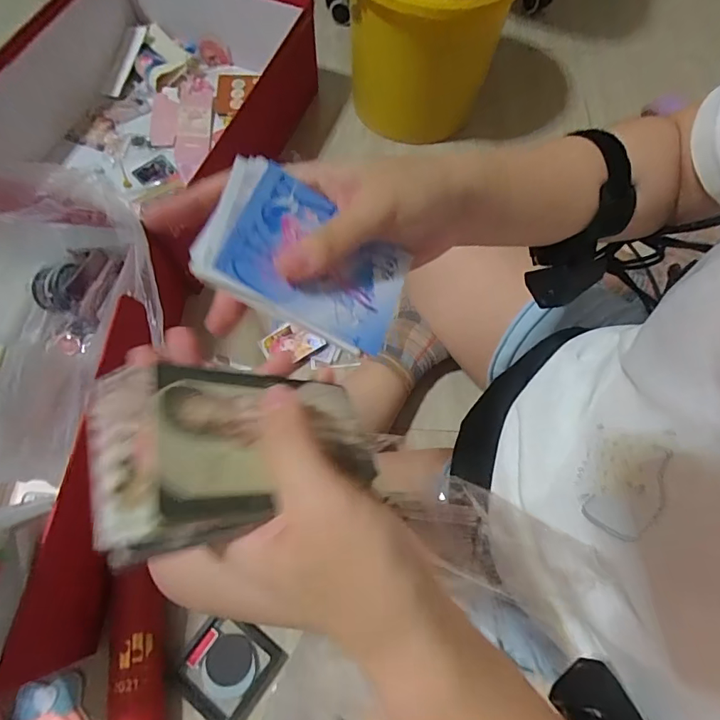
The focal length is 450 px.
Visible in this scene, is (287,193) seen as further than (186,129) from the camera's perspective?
No

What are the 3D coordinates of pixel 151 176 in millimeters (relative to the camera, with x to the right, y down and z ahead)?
(-353, -311, 766)

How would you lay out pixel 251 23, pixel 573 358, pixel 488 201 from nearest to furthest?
1. pixel 488 201
2. pixel 573 358
3. pixel 251 23

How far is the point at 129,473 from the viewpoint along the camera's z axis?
14.1 cm

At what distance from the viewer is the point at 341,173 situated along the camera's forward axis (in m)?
0.230

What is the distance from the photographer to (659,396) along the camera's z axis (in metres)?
0.281

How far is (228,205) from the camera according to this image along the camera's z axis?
210mm

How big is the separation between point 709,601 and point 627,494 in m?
0.080

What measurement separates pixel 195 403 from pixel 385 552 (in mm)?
86

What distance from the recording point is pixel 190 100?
33.60 inches

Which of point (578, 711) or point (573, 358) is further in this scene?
point (573, 358)

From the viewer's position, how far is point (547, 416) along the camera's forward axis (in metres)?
0.337

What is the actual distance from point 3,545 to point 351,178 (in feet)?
1.325

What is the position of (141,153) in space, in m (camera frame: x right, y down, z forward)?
(-0.381, -0.361, 0.790)

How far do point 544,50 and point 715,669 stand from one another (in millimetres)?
1283

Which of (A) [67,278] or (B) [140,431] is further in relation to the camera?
(A) [67,278]

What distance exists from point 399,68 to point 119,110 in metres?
0.531

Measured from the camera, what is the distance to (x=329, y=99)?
92.6 centimetres

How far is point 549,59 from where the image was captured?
1.110 metres

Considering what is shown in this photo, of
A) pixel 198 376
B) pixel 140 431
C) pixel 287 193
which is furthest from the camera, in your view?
pixel 287 193

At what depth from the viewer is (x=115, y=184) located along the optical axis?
2.513 ft

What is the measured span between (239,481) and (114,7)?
3.341 ft

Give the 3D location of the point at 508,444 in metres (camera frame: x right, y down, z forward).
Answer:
(0.114, 0.065, 0.346)
